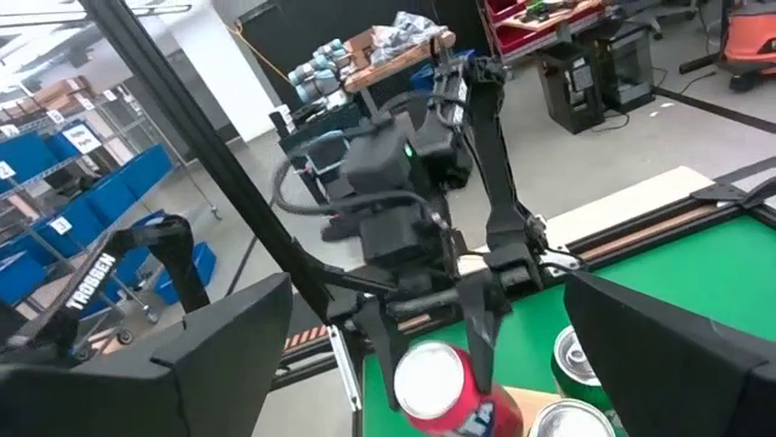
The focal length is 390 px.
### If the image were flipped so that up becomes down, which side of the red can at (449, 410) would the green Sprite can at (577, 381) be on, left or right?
right

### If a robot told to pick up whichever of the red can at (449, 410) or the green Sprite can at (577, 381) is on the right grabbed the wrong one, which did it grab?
the red can

